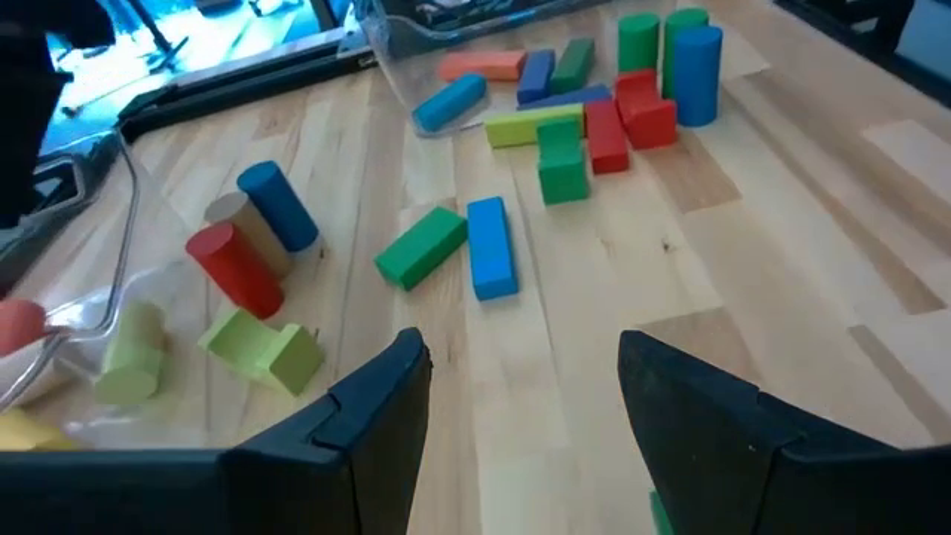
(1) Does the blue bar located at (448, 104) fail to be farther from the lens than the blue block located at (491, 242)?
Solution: No
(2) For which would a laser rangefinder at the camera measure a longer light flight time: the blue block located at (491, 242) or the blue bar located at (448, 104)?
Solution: The blue bar
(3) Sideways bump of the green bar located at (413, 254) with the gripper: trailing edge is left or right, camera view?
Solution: Right
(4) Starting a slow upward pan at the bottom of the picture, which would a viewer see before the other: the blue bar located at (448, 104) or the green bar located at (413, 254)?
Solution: The green bar
